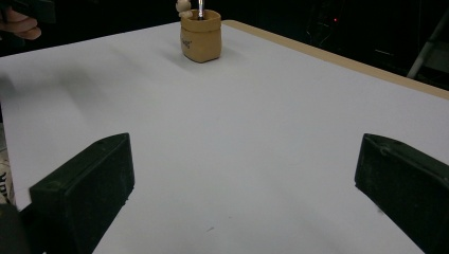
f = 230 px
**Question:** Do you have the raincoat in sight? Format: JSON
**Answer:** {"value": false}

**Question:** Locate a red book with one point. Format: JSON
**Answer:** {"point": null}

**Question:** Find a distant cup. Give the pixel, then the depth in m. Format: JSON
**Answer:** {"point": [201, 35], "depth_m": 0.402}

